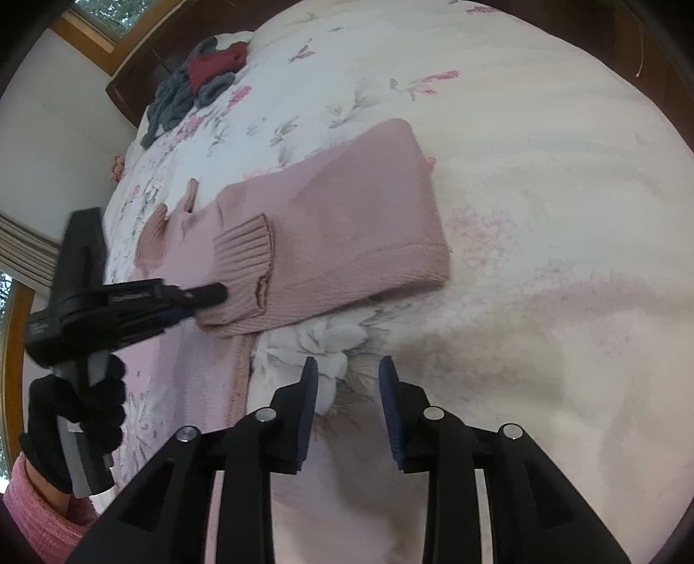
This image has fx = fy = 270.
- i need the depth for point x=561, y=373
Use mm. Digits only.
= 100
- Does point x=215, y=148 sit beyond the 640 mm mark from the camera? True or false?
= False.
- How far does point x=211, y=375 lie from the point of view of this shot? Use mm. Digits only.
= 219
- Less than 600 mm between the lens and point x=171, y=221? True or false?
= True.
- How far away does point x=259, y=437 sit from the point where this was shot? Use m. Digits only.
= 0.068
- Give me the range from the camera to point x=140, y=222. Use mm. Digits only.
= 526
